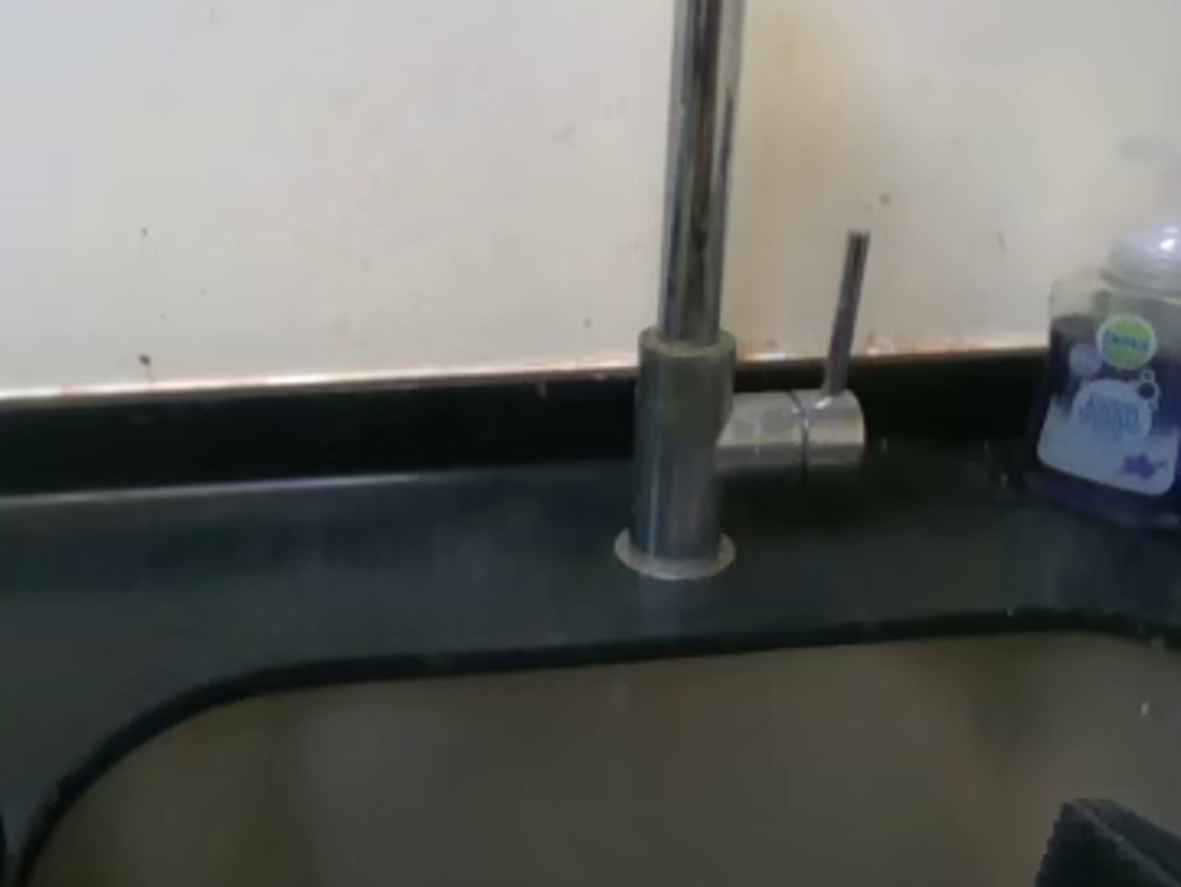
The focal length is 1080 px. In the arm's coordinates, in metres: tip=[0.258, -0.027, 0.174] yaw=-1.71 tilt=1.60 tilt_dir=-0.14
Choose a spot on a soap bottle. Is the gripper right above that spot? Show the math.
Soap bottle: at (1146, 381)
Where the gripper would land: below the picture
Offset right in the picture ≈ 0.234 m
Offset up in the picture ≈ 0.320 m
Picture right, in the arm's axes = (cos(yaw), sin(yaw)) = (cos(-1.71), sin(-1.71)) = (-0.139, -0.990)
Picture up, in the arm's axes = (-sin(yaw), cos(yaw)) = (0.990, -0.139)
Move = offset right × picture right + offset up × picture up = 0.234 × (-0.139, -0.990) + 0.320 × (0.990, -0.139) = (0.284, -0.276) m
Goal = tip + move = (0.258, -0.027) + (0.284, -0.276) = (0.542, -0.303) m
Distance to move = √(0.284² + (-0.276)²) = 0.396 m
Lined up (within 0.02 m)? 0.396 ≥ 0.02, so no
